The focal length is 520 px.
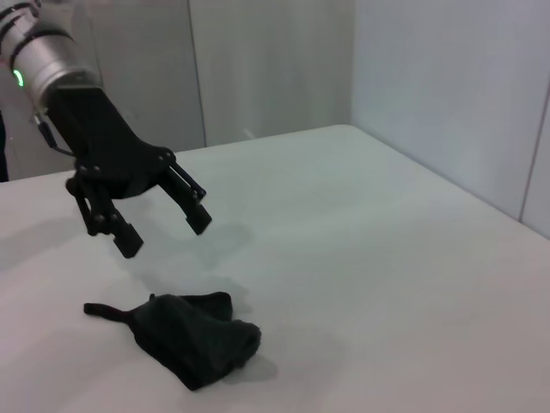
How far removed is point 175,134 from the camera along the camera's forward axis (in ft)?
7.122

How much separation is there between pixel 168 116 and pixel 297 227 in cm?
164.4

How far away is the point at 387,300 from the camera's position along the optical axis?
19.01 inches

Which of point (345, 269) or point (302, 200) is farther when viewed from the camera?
point (302, 200)

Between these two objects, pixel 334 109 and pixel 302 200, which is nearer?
pixel 302 200

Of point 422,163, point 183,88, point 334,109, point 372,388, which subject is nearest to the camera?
point 372,388

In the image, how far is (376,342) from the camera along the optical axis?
0.436 metres

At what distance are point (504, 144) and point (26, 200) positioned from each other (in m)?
0.583

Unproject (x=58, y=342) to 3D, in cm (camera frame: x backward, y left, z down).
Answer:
(-44.2, 18.7, 11.3)

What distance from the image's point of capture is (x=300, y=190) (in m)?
0.678

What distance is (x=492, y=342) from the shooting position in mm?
436

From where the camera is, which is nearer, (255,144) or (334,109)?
(255,144)

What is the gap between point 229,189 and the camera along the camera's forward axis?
26.86 inches

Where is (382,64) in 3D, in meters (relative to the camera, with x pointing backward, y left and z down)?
(-0.784, -0.153, -0.214)

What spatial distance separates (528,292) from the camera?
49.1 centimetres

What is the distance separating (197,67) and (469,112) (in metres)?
1.609

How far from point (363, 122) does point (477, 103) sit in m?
0.257

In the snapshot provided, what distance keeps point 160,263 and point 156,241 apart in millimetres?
45

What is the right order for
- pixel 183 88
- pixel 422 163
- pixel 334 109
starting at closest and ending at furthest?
pixel 422 163, pixel 334 109, pixel 183 88

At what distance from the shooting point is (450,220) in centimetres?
60.8

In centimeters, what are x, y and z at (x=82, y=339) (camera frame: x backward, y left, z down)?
(-44.4, 16.7, 11.1)

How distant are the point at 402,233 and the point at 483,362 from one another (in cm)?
19.5

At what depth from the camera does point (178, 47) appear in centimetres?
200.5
